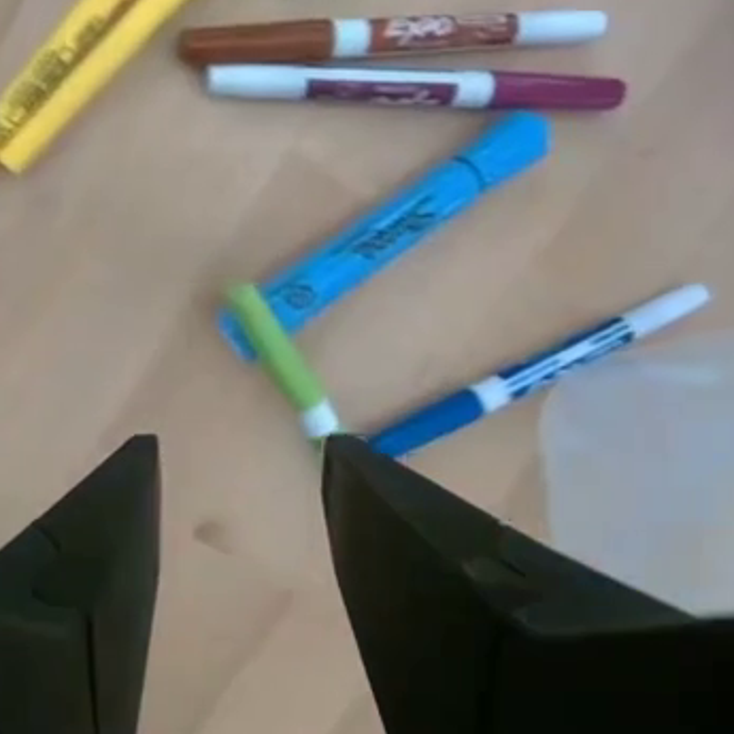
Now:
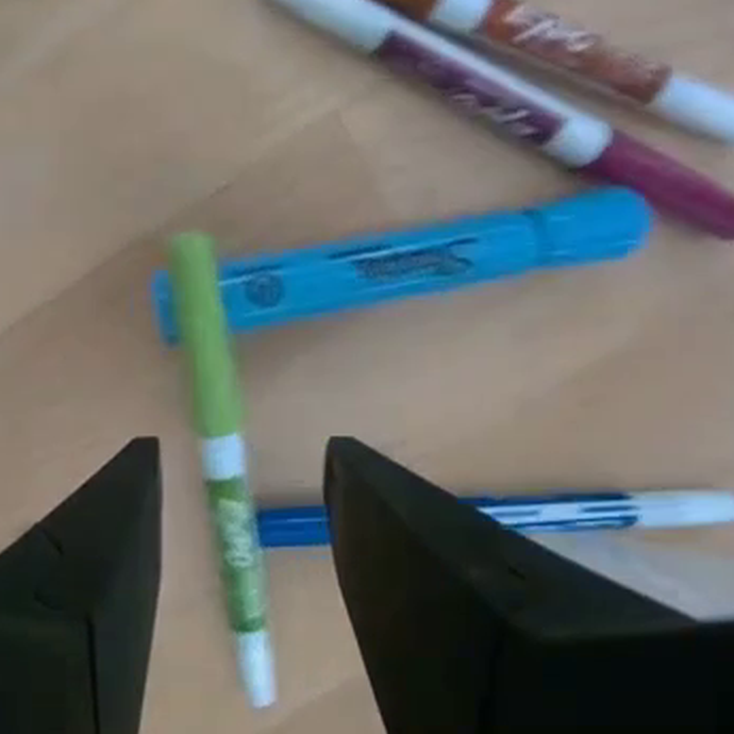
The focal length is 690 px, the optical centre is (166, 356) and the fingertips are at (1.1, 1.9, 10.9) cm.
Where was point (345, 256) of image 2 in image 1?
[345, 248]
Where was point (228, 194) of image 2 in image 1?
[242, 238]
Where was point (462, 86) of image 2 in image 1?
[373, 92]
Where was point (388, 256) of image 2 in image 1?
[374, 236]
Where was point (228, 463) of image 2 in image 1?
[321, 423]
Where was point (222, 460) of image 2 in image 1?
[316, 422]
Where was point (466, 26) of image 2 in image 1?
[361, 50]
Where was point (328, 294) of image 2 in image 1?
[346, 279]
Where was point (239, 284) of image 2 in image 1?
[280, 299]
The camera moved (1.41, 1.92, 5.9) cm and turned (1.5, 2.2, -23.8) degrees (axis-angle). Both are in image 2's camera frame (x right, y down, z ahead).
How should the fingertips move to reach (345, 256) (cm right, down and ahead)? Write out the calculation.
Match in image 1: (345, 248)
Lens distortion: small
Corrected for the turn = (345, 248) rotated by (-1.5, -2.2, 23.8) degrees = (342, 342)
Shift in y = 342 - 256 = 86 px
Pixels from centre = 342 - 356 = -14 px
Depth = (focal length · move down - pixels from centre · move ahead) / shift = (690 · 1.92 - (-14) · 5.9) / 86 = (1324.8 - (-82.6)) / 86 = 1407.4 / 86 = 16.4 cm
Right of the camera = (x - centre x) · depth / focal length = (345 - 166) · 16.4 / 690 = 4.3 cm
Down from the camera = (y - centre y) · depth / focal length = (256 - 356) · 16.4 / 690 = -2.4 cm
From the fingertips = (right, down, depth) - fingertips = (4.3, -2.4, 16.4) - (1.1, 1.9, 10.9) = (3.2, -4.3, 5.5) cm
Is that point where the fingertips would close? no
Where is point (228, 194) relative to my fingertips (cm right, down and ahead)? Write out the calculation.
Match in image 1: (242, 238)
Lens distortion: small
Corrected for the turn = (242, 238) rotated by (-1.5, -2.2, 23.8) degrees = (253, 291)
Shift in y = 291 - 194 = 97 px
Pixels from centre = 291 - 356 = -65 px
Depth = (focal length · move down - pixels from centre · move ahead) / shift = (690 · 1.92 - (-65) · 5.9) / 97 = (1324.8 - (-383.5)) / 97 = 1708.3 / 97 = 17.6 cm
Right of the camera = (x - centre x) · depth / focal length = (228 - 166) · 17.6 / 690 = 1.6 cm
Down from the camera = (y - centre y) · depth / focal length = (194 - 356) · 17.6 / 690 = -4.1 cm
From the fingertips = (right, down, depth) - fingertips = (1.6, -4.1, 17.6) - (1.1, 1.9, 10.9) = (0.5, -6.0, 6.7) cm
Is that point where the fingertips would close? no
